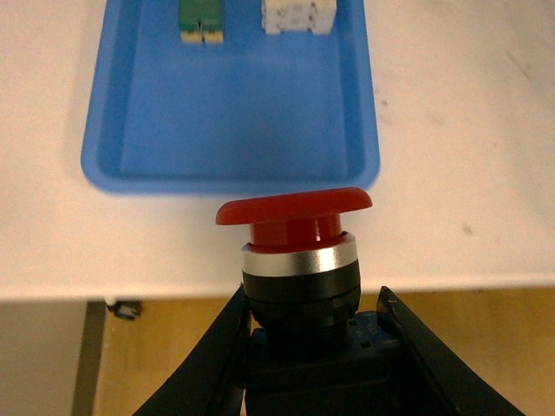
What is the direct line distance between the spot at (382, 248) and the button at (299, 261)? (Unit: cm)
Somewhere around 26.7cm.
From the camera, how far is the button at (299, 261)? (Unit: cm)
7.5cm or so.
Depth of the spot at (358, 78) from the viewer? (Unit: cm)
About 33.7cm.
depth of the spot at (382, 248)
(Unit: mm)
Depth: 324mm.
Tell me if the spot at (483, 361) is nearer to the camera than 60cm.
No
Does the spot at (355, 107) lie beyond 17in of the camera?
No
